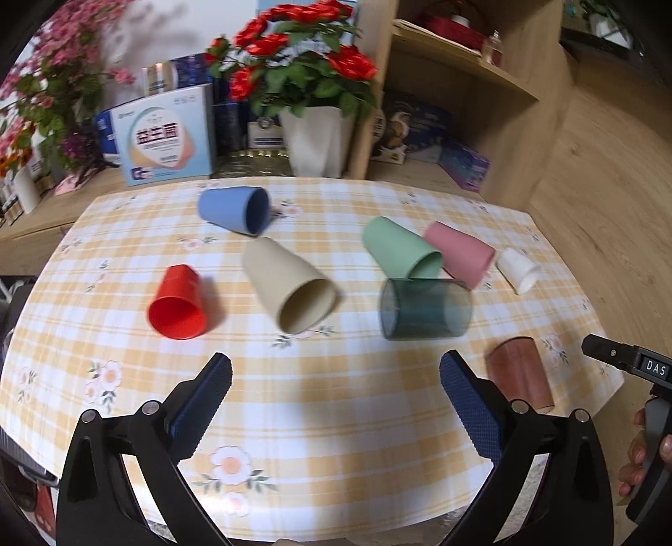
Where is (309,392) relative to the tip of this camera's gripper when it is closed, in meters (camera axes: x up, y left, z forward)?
(-0.074, 0.024, 0.100)

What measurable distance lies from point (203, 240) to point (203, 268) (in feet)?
0.201

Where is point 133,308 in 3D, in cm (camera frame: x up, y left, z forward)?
(-3.8, 25.7, 25.6)

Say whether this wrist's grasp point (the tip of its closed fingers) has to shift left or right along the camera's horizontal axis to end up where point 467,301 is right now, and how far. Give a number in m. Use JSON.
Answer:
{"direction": "right", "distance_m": 0.142}

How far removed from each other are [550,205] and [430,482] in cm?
73.2

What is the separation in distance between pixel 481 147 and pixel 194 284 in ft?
2.719

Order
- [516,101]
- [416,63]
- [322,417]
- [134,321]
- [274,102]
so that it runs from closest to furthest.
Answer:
[322,417] < [134,321] < [274,102] < [516,101] < [416,63]

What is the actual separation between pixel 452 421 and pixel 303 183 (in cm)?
48.4

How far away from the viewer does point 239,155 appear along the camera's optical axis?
0.642m

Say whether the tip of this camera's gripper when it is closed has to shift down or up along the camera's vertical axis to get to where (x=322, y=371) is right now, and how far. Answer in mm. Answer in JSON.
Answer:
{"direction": "down", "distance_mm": 58}

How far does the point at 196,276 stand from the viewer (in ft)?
0.874

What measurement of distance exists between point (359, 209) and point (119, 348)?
438mm

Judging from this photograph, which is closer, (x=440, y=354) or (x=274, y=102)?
(x=440, y=354)

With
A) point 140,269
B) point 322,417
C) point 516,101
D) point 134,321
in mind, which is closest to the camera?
point 322,417

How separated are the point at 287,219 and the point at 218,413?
30.9cm

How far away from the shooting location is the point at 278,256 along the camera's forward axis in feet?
0.866

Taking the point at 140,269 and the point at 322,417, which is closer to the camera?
the point at 322,417

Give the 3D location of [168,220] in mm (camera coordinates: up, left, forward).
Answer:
(103, 293, 380)

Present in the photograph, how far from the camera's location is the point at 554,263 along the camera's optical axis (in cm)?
46.1

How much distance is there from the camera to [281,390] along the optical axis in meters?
0.228

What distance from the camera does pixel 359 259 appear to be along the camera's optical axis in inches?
14.38

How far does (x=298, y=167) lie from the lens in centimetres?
54.1

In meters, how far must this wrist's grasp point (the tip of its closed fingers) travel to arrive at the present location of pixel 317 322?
0.157

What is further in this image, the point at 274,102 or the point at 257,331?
the point at 274,102

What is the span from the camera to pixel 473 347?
284 mm

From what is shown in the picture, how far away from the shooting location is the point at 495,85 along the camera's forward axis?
0.486 m

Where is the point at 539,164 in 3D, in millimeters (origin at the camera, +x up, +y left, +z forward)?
(318, -570, 495)
